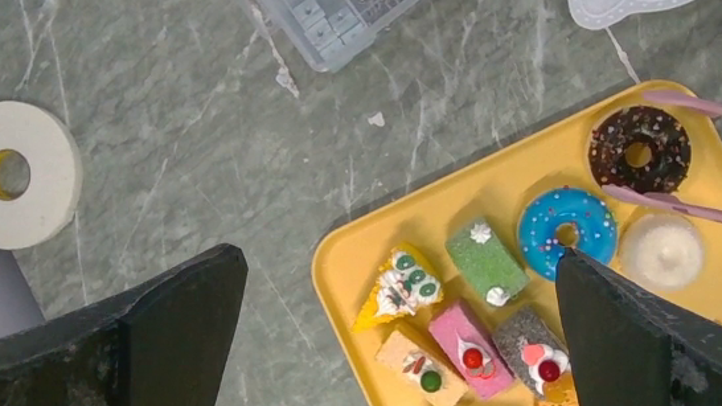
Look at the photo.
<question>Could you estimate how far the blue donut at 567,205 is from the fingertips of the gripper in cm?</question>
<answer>Approx. 26.4 centimetres.</answer>
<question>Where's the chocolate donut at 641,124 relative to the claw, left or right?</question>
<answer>Right.</answer>
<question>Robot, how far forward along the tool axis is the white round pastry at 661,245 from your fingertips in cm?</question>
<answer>Approx. 13.4 centimetres.</answer>
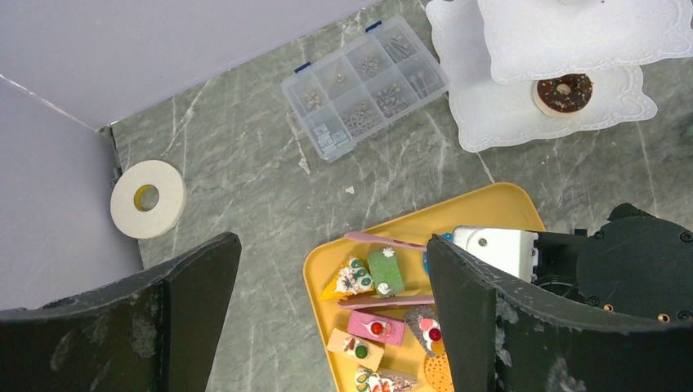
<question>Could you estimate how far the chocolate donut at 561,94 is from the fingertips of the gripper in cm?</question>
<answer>Approx. 44.3 centimetres.</answer>
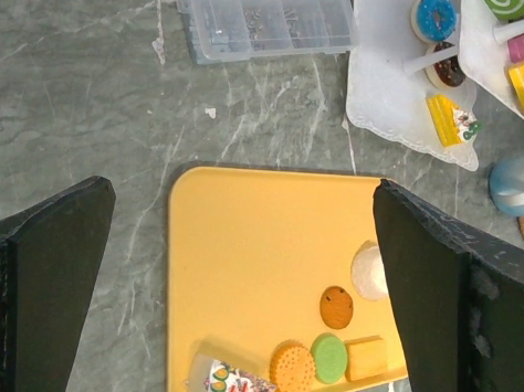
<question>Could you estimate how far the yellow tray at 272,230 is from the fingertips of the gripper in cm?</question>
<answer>Approx. 34.1 centimetres.</answer>
